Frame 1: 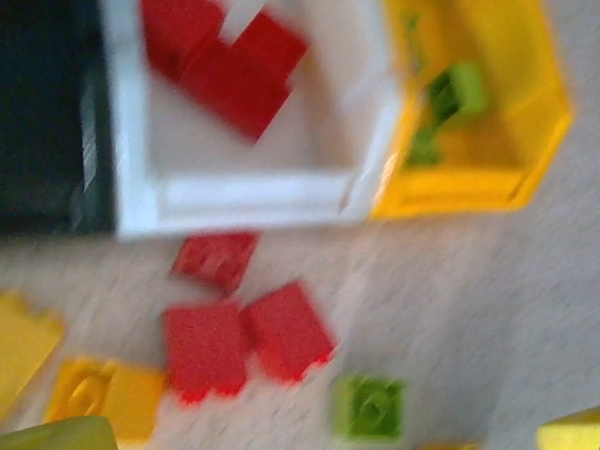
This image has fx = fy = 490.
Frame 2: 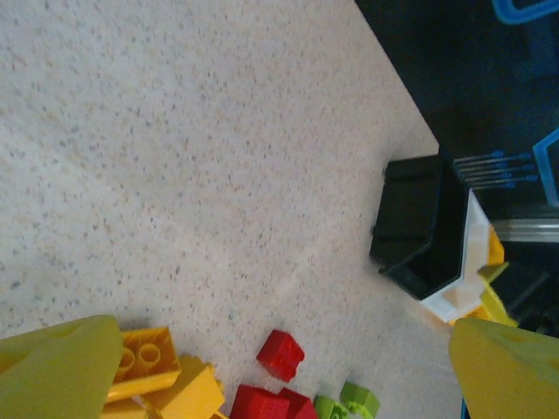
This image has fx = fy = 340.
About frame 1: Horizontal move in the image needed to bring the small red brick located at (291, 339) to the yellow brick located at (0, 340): left.
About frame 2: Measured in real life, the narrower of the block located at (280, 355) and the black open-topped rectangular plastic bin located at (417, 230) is the block.
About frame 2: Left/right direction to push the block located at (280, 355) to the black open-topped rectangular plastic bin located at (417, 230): right.
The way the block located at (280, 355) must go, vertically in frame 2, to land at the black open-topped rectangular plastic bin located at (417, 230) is up.
